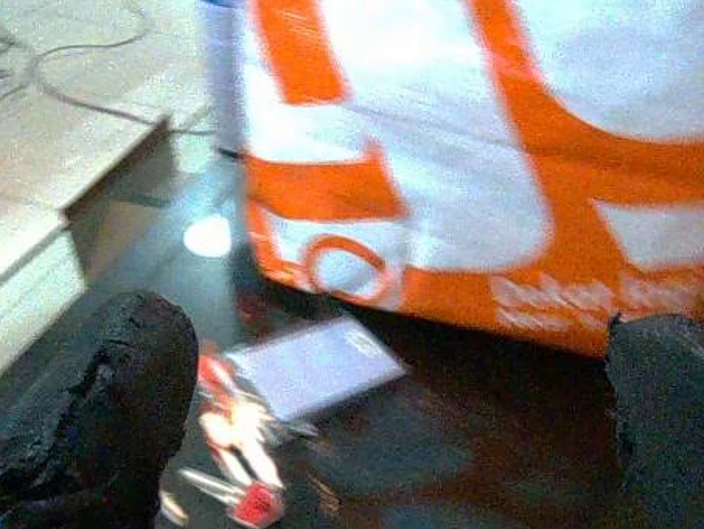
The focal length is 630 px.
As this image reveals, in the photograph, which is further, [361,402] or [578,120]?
[361,402]

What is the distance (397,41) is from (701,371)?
230mm

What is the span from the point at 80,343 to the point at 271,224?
0.976 feet

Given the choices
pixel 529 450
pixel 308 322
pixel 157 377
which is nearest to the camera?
pixel 157 377

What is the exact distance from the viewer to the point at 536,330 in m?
0.336

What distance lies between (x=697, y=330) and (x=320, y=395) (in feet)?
0.845

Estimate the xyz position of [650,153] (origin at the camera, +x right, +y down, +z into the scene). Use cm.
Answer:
(12.4, -4.6, 26.0)

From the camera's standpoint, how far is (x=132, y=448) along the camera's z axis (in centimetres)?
7.4

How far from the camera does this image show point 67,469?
6.3 cm

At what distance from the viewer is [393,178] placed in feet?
1.020

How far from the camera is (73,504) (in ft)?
0.207

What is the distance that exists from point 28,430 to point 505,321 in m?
0.298

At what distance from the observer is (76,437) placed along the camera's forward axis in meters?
0.065

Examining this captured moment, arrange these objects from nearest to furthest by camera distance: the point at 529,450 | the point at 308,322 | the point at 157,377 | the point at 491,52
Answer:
the point at 157,377 → the point at 491,52 → the point at 529,450 → the point at 308,322

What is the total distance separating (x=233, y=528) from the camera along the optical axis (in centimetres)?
27.4

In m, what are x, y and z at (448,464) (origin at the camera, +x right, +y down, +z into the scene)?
(0.047, 0.097, 0.304)

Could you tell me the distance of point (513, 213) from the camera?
29.7 centimetres

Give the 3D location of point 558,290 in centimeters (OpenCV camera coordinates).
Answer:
(10.3, 1.3, 31.5)

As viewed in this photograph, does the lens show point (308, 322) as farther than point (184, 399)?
Yes

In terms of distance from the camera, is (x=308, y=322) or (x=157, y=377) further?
(x=308, y=322)

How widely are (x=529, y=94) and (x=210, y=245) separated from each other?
0.242 m

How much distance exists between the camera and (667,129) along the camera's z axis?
0.829 feet

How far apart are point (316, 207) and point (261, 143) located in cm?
4.8
